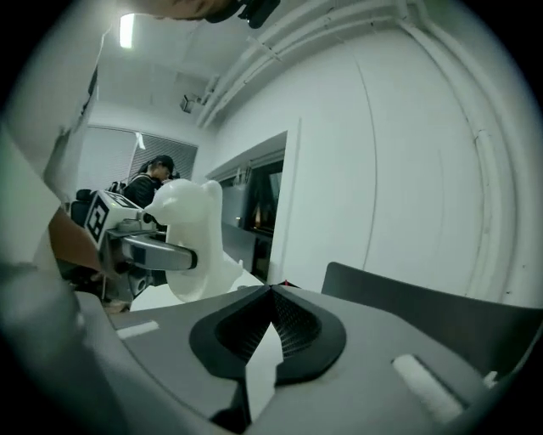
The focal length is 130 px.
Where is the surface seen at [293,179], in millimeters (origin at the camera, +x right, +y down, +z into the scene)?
(136, -241, 782)

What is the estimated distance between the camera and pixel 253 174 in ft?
4.980

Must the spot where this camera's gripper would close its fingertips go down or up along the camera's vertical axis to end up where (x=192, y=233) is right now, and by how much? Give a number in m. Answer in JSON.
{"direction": "up", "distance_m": 0.035}

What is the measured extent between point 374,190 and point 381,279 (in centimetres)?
39.2

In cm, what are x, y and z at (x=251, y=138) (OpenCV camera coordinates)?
(-21.1, -83.5, 122.4)

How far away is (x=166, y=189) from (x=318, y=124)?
90.1 cm

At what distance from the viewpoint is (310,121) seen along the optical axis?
720mm

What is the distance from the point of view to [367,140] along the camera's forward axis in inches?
19.02

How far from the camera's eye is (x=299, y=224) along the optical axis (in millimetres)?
739

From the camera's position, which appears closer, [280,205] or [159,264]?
[159,264]

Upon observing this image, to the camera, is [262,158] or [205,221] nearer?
[205,221]

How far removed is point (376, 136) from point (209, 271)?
2.611 ft

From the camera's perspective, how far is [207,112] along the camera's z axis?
1771 millimetres

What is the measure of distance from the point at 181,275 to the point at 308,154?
82.7 cm

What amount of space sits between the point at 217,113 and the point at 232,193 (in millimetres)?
1502

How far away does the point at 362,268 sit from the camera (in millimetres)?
479

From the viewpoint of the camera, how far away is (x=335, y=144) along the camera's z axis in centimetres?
60.6

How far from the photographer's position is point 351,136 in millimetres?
541

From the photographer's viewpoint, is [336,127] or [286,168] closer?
[336,127]

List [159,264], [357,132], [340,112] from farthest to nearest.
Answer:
1. [340,112]
2. [357,132]
3. [159,264]

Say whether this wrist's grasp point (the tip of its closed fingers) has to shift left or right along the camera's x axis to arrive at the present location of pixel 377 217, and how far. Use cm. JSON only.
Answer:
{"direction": "right", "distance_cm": 45.8}

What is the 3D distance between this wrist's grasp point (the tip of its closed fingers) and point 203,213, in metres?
0.089

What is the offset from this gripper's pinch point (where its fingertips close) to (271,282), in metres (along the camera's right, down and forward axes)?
(0.004, 0.391, 0.723)

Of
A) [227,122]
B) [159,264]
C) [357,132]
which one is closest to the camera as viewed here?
[159,264]

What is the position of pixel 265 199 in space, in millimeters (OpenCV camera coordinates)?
(-75, -221, 1498)

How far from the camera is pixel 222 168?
185.4 cm

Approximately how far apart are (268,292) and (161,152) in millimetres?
2944
